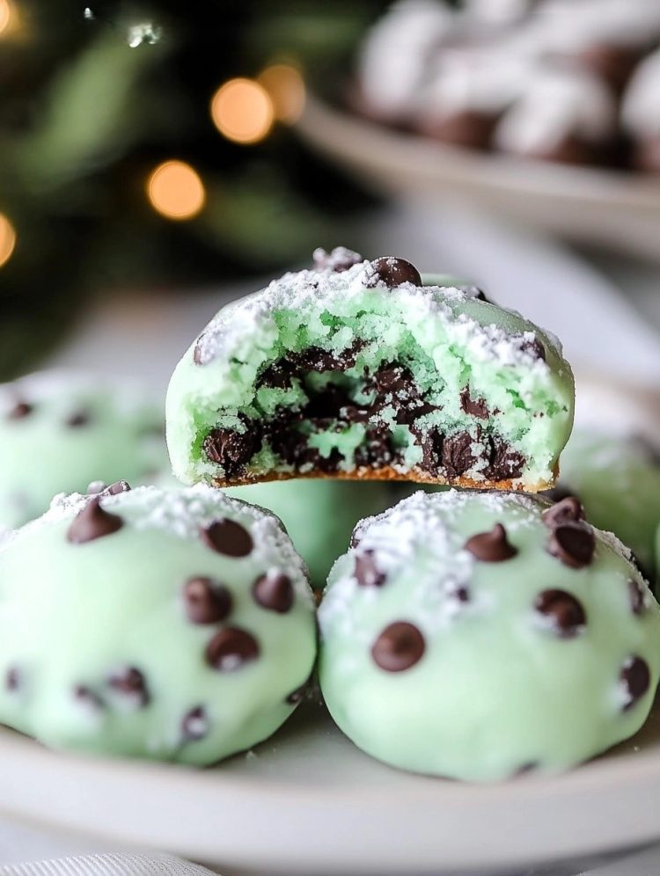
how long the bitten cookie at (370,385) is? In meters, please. approx. 0.062 meters
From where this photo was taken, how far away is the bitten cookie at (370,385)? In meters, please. approx. 0.245 meters
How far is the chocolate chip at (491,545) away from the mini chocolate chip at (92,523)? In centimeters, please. approx. 5.4 centimeters
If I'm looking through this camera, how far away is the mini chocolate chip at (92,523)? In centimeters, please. approx. 20.5 centimeters
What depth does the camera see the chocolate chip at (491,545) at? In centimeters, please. approx. 20.3 centimeters
